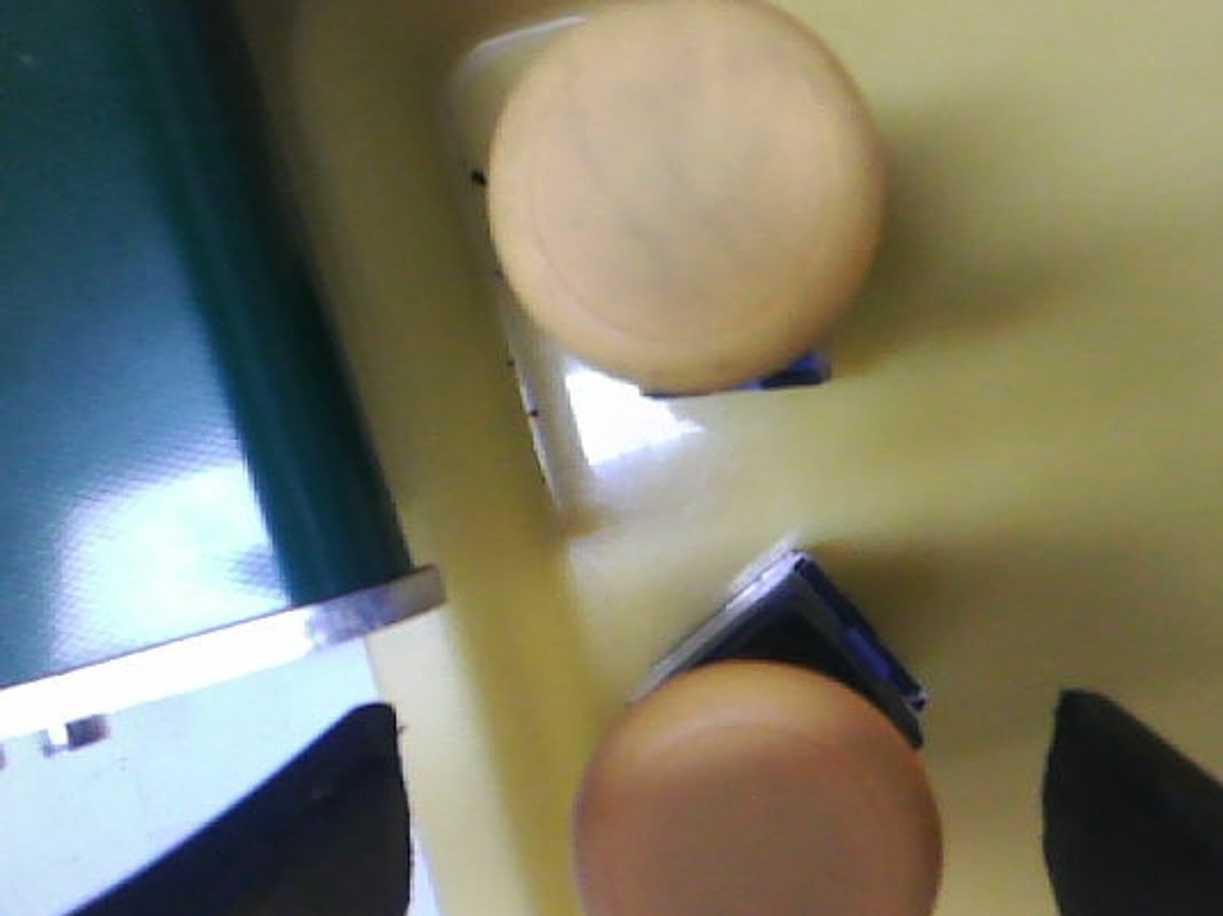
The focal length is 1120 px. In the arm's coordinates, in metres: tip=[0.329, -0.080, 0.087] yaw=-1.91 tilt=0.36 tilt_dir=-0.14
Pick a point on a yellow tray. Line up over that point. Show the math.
Yellow tray: pixel (1132, 447)
Where the gripper would land: (754, 788)
Error right in the picture: about 0.059 m
Error up in the picture: about 0.035 m
Picture right, in the arm's axes = (cos(yaw), sin(yaw)) = (cos(-1.91), sin(-1.91)) = (-0.333, -0.943)
Picture up, in the arm's axes = (-sin(yaw), cos(yaw)) = (0.943, -0.333)
Move = error right * picture right + error up * picture up = 0.059 * (-0.333, -0.943) + 0.035 * (0.943, -0.333) = (0.013, -0.067) m
New position = tip + move = (0.329, -0.080) + (0.013, -0.067) = (0.342, -0.147) m
Length of the move = sqrt(0.013^2 + (-0.067)^2) = 0.068 m
Lined up before moving (within 0.02 m)? 0.068 >= 0.02, so no
